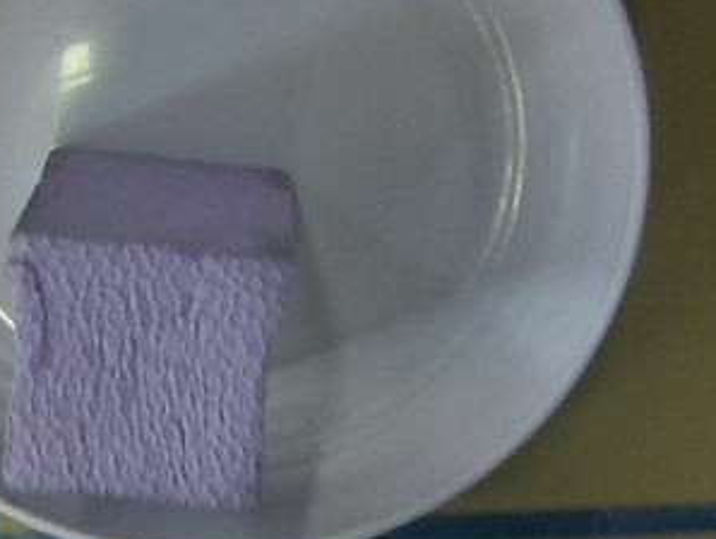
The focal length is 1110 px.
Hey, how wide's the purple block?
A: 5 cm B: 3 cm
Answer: A
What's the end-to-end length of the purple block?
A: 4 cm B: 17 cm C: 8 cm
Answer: C
